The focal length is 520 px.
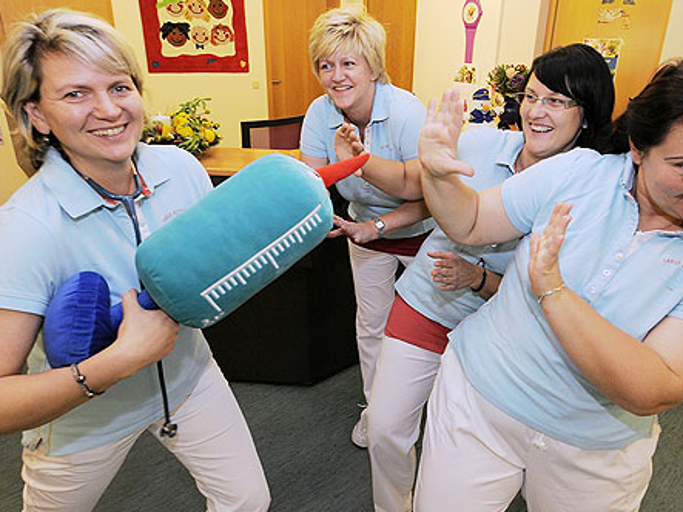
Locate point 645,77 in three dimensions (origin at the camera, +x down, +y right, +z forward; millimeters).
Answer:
(-1465, 2510, 4347)

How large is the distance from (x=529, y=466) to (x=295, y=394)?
1547 mm

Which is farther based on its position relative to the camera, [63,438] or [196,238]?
[63,438]

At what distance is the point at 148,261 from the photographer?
82 centimetres

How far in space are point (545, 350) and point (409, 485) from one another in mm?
801

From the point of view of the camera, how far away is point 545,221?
1083 millimetres

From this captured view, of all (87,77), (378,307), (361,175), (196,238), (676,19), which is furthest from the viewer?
(676,19)

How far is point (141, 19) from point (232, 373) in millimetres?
4066

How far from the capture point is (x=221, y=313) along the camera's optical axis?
34.3 inches

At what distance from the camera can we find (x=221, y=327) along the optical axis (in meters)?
2.48

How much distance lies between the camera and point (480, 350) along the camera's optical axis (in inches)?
46.5

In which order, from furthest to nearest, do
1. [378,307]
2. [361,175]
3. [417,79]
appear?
1. [417,79]
2. [378,307]
3. [361,175]

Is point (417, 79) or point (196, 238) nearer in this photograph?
point (196, 238)

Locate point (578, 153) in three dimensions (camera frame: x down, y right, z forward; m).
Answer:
(-0.22, 0.50, 1.11)

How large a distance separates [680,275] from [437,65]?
17.8 feet

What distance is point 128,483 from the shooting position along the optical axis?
1.96 m

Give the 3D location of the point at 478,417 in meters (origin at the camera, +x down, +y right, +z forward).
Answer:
(0.36, 0.31, 1.16)

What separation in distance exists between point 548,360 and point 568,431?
0.16 meters

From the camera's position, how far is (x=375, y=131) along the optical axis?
5.98ft

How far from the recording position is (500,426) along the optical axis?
1.13m

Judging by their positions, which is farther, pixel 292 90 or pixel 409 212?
pixel 292 90

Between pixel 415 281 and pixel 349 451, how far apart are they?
99 centimetres

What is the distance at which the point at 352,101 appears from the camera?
1.77 metres
